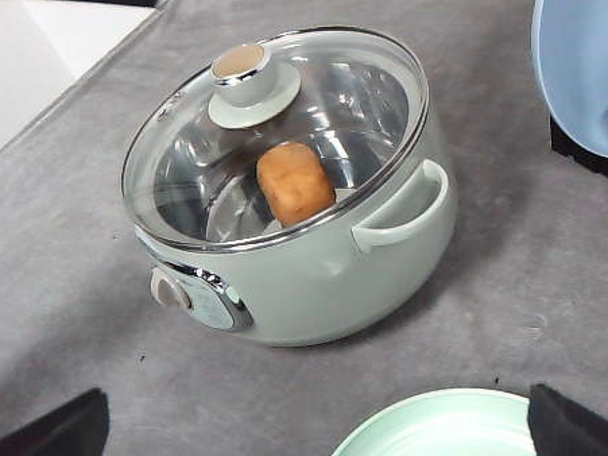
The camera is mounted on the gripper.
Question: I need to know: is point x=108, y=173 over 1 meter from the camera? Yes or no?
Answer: No

